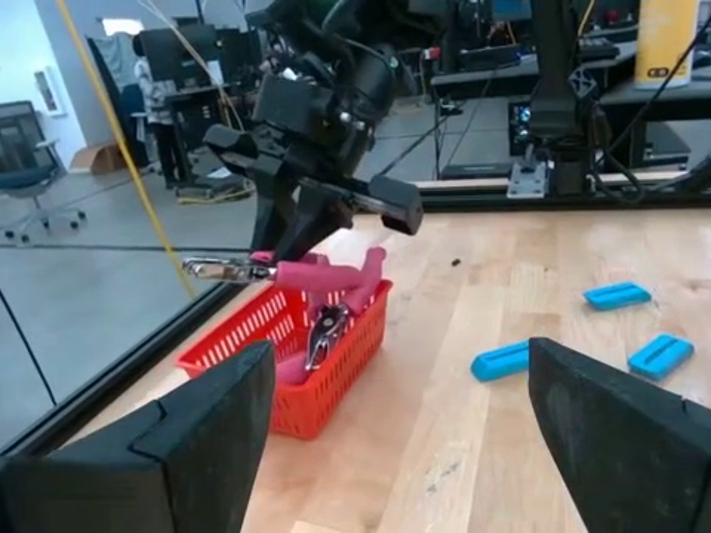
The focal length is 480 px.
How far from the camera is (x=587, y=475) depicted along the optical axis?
0.083m

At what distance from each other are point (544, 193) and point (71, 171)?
6034mm

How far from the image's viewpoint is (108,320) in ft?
8.197

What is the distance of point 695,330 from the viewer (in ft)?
1.231

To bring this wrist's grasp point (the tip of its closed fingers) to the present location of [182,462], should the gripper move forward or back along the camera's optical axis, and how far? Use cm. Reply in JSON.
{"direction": "back", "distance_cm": 4.6}

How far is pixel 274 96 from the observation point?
316 mm

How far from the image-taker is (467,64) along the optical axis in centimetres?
131.6

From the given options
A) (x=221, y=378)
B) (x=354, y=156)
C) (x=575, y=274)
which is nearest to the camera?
(x=221, y=378)

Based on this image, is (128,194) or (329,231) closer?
(329,231)

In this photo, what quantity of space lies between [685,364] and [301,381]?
274mm

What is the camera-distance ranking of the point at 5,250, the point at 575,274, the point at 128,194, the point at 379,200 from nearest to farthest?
the point at 379,200 < the point at 575,274 < the point at 5,250 < the point at 128,194

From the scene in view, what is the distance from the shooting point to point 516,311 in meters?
0.440

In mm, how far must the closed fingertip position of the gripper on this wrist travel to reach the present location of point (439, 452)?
219

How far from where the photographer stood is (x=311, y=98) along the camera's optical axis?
0.309 m

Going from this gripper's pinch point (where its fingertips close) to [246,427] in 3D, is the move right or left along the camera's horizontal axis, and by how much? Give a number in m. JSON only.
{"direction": "left", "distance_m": 0.029}

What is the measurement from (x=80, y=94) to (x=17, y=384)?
4.306 m

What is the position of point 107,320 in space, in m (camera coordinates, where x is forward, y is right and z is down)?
(2.498, -1.305, 0.284)

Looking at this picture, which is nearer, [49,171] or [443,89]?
[443,89]

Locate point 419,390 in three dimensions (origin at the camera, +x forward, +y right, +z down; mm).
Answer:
(358, 48, 92)

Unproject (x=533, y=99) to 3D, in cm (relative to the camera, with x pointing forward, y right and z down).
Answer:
(61.8, 22.9, -21.4)

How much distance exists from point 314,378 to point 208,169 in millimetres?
4827

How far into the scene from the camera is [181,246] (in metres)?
3.419

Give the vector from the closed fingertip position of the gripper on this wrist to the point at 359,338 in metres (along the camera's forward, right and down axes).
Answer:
(0.257, -0.007, 0.035)

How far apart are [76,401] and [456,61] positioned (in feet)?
4.113

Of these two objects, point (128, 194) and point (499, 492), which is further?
point (128, 194)

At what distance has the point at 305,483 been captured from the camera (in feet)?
0.958

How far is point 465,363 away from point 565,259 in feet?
0.713
